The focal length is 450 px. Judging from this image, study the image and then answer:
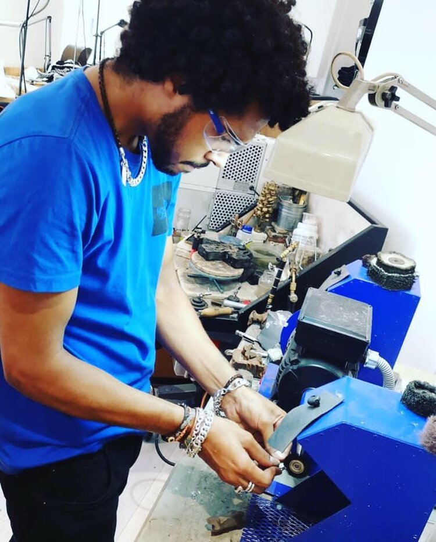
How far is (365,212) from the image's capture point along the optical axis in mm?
2037

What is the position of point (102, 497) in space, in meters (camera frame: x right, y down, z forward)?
(-0.25, 0.49, 0.96)

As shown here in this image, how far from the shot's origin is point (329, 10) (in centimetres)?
340

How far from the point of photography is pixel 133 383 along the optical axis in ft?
3.15

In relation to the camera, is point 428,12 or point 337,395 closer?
point 337,395

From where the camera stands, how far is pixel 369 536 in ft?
2.61

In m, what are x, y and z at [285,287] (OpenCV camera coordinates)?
(0.28, 0.07, 1.85)

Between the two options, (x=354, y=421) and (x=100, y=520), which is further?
(x=100, y=520)

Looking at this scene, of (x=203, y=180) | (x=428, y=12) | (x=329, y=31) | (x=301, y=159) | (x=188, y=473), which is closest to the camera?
(x=301, y=159)

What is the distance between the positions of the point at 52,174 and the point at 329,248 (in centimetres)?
185

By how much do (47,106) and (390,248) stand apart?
5.21 ft

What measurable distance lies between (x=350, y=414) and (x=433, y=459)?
0.14 m

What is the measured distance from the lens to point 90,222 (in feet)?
2.25

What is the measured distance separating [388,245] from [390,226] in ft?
0.27

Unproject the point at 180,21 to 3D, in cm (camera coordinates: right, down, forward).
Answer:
(-5, -35, 63)

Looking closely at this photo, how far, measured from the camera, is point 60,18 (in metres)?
5.67

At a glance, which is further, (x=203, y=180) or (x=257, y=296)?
(x=203, y=180)

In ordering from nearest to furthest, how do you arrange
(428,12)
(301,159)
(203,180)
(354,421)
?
1. (354,421)
2. (301,159)
3. (428,12)
4. (203,180)

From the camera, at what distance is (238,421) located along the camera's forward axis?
40.5 inches

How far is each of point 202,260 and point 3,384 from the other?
131 centimetres

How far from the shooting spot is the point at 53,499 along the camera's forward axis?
3.04 ft

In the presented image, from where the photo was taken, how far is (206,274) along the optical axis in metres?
2.02

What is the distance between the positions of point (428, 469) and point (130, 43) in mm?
824
